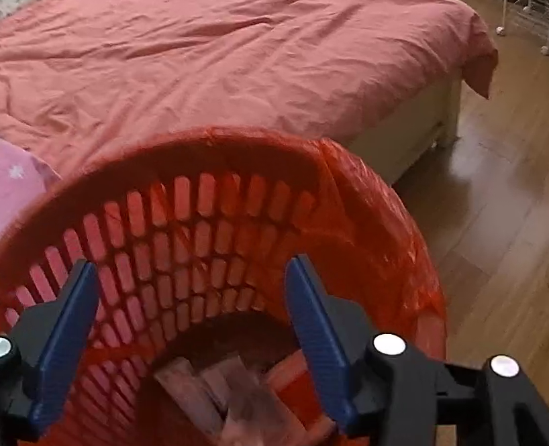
Operator: What distance is pixel <54, 259> from the camera at? No need to be exact.
Robot: about 11 inches
Operator: What distance is pixel <325, 231> from the camera at? No need to be exact.
Robot: about 10 inches
Operator: What distance is pixel <437, 159> from the camera at? No need to be exact.
Robot: about 46 inches
Operator: What distance is pixel <47, 212> from the camera at? No need to be exact.
Robot: about 10 inches
Operator: What distance is pixel <445, 336> from the camera at? No need to be exact.
Robot: about 6 inches
Operator: What distance is pixel <409, 300> from the camera at? No need to be exact.
Robot: about 7 inches
Operator: Estimate the camera's range to pixel <263, 342>. No need to be exact.
Robot: about 16 inches
Operator: For the log: distance between pixel <263, 342> and pixel <54, 259>? No need to be exact.
Robot: about 9 inches
